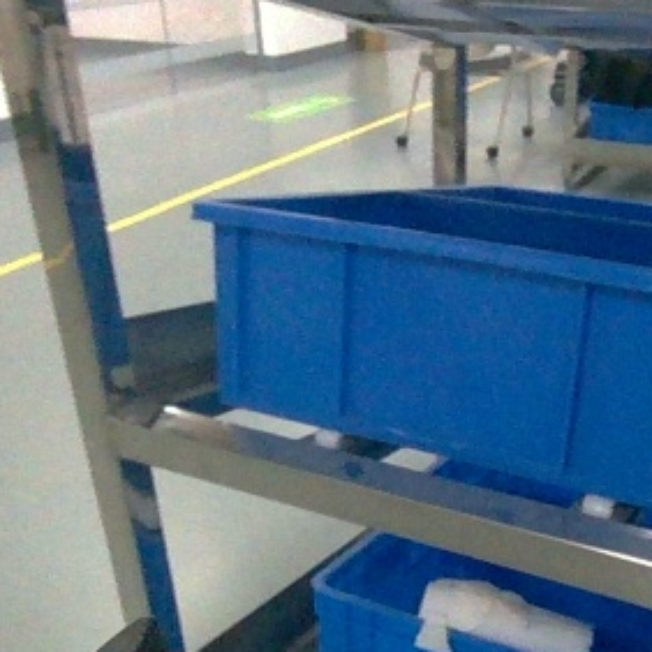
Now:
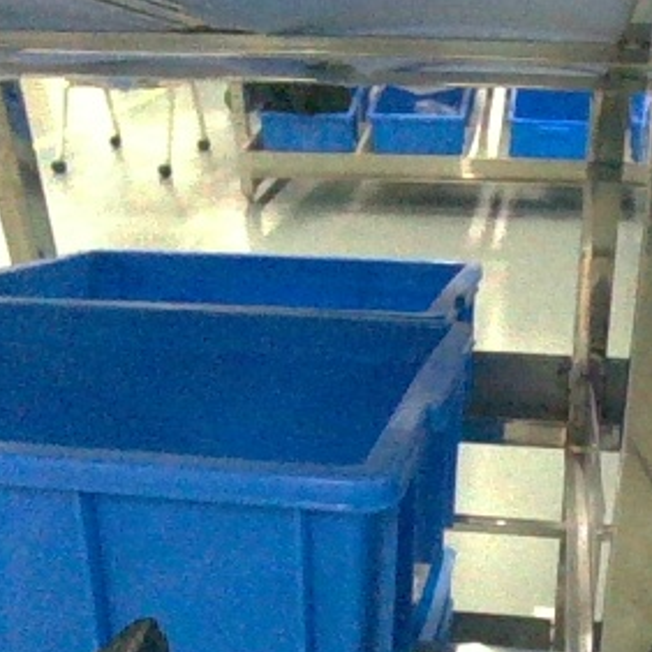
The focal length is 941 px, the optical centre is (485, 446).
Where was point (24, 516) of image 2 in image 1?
[546, 297]
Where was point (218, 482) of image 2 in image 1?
out of view
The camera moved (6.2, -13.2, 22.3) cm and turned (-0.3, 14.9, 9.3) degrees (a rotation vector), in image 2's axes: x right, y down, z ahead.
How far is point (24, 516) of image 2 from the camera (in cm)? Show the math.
In image 1: (546, 297)
Lens distortion: small
With the camera's turn undone = (546, 297) rotated by (0.3, -14.9, -9.3) degrees = (274, 301)
Shift in x = 274 - 24 = 250 px
Pixels from centre = 274 - 485 = -211 px
Depth = (focal length * move right - pixels from centre * move ahead) / shift = (941 * 6.2 - (-211) * 22.3) / 250 = (5834.2 - (-4705.3)) / 250 = 10539.5 / 250 = 42.2 cm
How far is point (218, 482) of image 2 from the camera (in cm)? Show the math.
In image 1: out of view, so can't triangulate
Depth ≈ 39.7 cm
